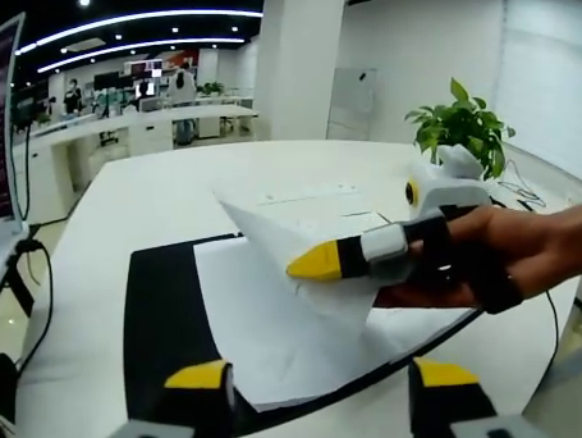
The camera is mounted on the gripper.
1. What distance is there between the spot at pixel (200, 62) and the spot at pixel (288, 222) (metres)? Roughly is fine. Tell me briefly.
Roughly 7.7 metres.
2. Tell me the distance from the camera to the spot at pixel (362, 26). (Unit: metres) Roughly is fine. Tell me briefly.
About 3.0 metres.
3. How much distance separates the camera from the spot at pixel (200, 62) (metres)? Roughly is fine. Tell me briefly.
Roughly 6.3 metres from the viewpoint.
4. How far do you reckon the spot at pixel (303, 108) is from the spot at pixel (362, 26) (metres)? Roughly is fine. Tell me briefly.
Roughly 1.7 metres in a straight line.
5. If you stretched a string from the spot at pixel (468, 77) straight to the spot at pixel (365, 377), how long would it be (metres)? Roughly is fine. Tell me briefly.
2.9 metres
